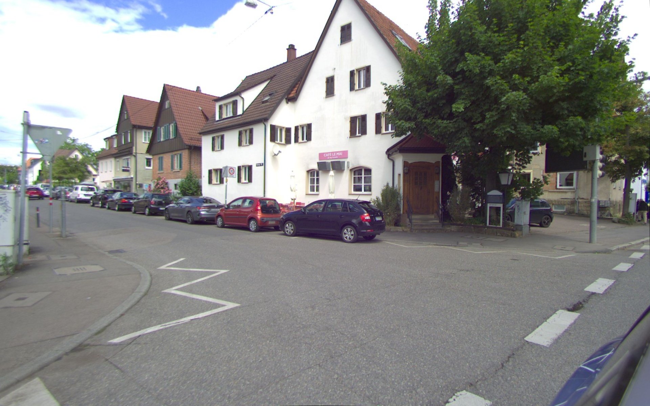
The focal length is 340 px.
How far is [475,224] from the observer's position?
15.1m

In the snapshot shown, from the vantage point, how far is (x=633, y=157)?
20.1m

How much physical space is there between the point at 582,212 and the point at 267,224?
28118 mm

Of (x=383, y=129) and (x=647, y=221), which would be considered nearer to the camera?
(x=383, y=129)

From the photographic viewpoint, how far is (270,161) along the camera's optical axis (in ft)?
69.0

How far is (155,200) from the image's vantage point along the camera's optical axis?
2122 cm

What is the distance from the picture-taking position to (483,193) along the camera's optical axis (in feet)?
52.0

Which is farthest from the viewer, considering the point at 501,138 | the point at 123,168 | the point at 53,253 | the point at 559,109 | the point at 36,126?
the point at 123,168

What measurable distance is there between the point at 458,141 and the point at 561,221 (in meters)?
13.7

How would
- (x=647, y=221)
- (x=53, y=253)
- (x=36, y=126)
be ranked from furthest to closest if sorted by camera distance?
1. (x=647, y=221)
2. (x=53, y=253)
3. (x=36, y=126)

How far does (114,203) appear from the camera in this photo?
976 inches

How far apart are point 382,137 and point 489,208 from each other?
613 centimetres

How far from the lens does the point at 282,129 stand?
2189 centimetres

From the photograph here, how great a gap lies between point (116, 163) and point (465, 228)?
42546mm

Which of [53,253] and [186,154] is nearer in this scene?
[53,253]

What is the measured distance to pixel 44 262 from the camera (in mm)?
7345

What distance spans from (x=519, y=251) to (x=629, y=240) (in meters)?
5.57

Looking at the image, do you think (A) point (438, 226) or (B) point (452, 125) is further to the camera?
(A) point (438, 226)

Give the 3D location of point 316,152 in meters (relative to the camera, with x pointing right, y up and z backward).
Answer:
(-0.28, 2.74, -20.50)

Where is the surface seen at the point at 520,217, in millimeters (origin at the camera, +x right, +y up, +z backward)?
(7929, -678, -13334)

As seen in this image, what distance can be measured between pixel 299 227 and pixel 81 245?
6.76 m

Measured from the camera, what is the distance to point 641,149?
66.2 feet

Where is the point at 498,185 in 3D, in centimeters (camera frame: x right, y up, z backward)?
(800, 57, -1509)
